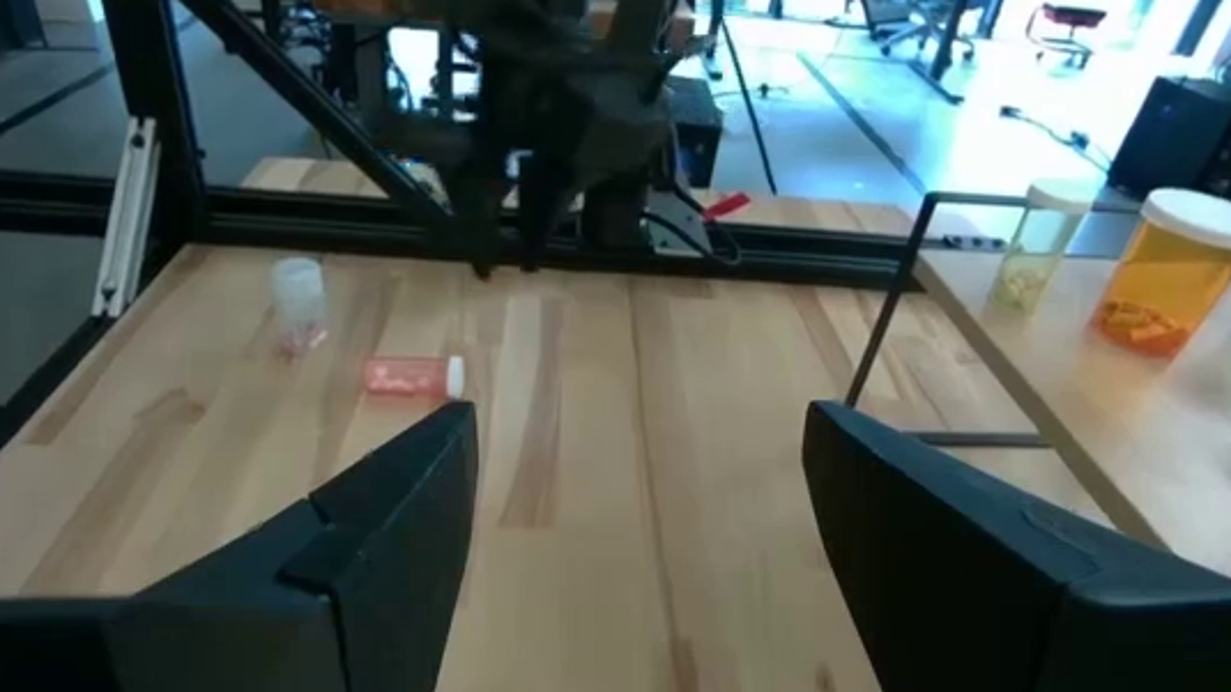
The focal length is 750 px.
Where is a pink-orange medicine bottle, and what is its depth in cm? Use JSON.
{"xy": [396, 375], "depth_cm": 50.2}
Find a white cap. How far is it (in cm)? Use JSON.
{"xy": [1195, 214], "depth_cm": 31.3}
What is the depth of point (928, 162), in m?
3.209
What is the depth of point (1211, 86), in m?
2.888
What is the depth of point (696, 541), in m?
0.411
